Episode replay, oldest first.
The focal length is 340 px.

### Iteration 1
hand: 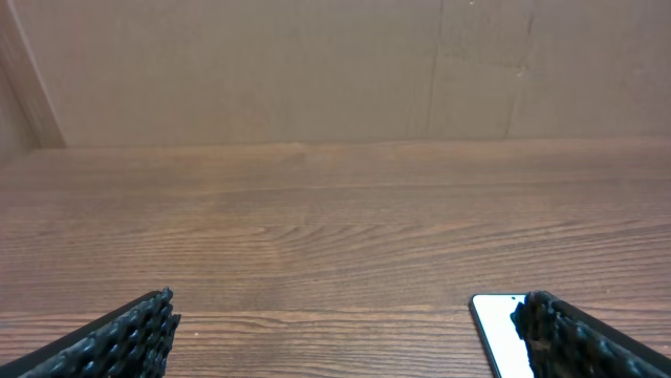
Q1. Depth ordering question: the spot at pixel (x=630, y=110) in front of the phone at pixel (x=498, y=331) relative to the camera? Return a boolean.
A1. False

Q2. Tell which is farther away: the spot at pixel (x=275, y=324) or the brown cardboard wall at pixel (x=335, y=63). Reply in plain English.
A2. Of the spot at pixel (x=275, y=324) and the brown cardboard wall at pixel (x=335, y=63), the one with the larger depth is the brown cardboard wall at pixel (x=335, y=63).


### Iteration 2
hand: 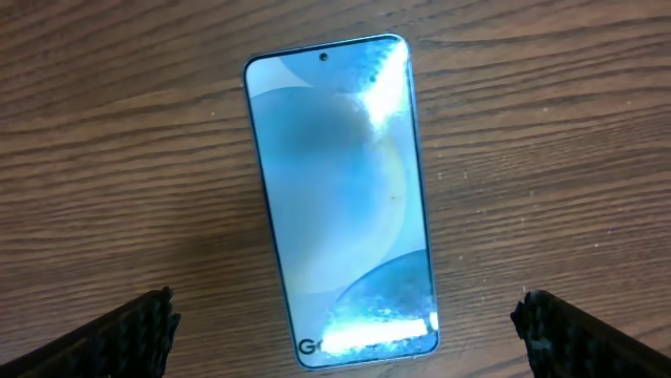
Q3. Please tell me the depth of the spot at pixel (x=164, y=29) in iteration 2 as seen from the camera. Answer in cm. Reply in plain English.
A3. The depth of the spot at pixel (x=164, y=29) in iteration 2 is 15.6cm.


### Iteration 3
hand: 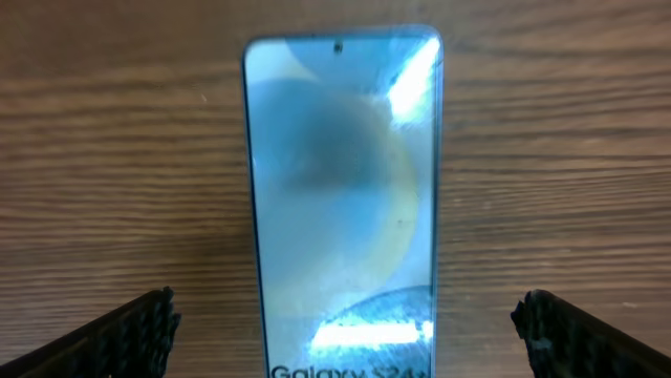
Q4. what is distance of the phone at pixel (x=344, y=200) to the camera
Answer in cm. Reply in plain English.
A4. The distance between the lens and the phone at pixel (x=344, y=200) is 13.8cm.

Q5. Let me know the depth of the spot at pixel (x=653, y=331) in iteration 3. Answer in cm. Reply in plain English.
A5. The spot at pixel (x=653, y=331) in iteration 3 appears at a camera distance of 15.1cm.

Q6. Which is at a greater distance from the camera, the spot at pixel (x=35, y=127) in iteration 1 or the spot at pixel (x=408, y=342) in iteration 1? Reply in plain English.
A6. For the spot at pixel (x=35, y=127) in iteration 1 versus the spot at pixel (x=408, y=342) in iteration 1, the deeper object is the spot at pixel (x=35, y=127) in iteration 1.

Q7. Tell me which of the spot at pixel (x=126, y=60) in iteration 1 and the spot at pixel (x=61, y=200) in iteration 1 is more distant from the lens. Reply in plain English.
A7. Seen from the camera, of the spot at pixel (x=126, y=60) in iteration 1 and the spot at pixel (x=61, y=200) in iteration 1 the further one is the spot at pixel (x=126, y=60) in iteration 1.

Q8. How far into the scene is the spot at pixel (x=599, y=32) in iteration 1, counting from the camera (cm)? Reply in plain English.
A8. The spot at pixel (x=599, y=32) in iteration 1 lies at roughly 53.7cm from the camera.

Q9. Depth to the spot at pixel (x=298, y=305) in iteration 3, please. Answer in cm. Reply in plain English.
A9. The spot at pixel (x=298, y=305) in iteration 3 is at a depth of 14.8cm.

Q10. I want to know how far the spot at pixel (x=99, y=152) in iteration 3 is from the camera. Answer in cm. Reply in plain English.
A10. The image puts the spot at pixel (x=99, y=152) in iteration 3 at a depth of 14.6cm.

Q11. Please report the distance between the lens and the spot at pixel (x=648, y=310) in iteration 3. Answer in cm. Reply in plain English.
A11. The spot at pixel (x=648, y=310) in iteration 3 appears at a camera distance of 14.9cm.

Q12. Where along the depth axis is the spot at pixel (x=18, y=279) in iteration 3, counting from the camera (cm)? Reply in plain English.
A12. The camera is separated from the spot at pixel (x=18, y=279) in iteration 3 by 15.9cm.

